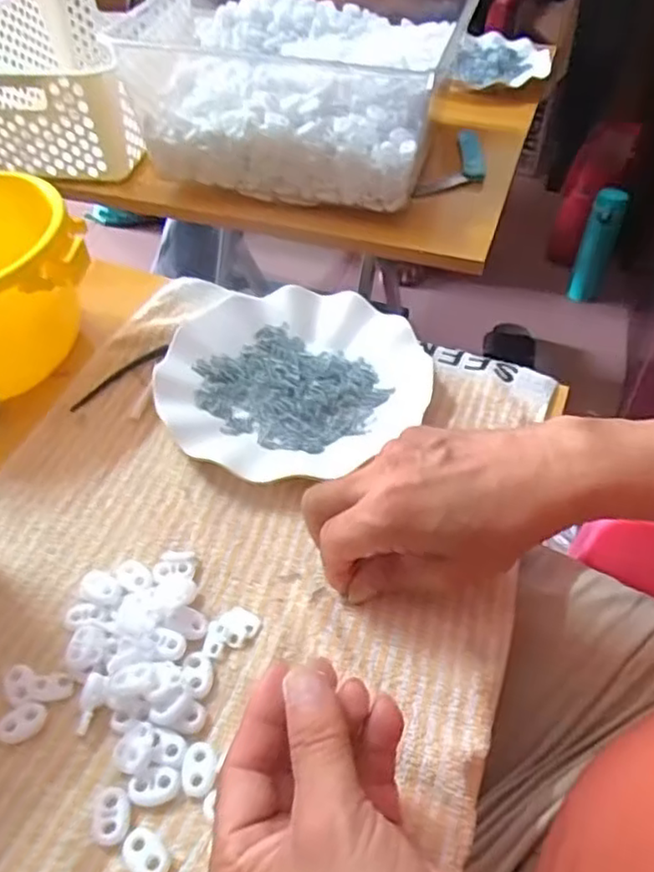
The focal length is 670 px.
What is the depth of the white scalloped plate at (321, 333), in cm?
46.4
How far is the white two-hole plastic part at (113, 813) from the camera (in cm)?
29.1
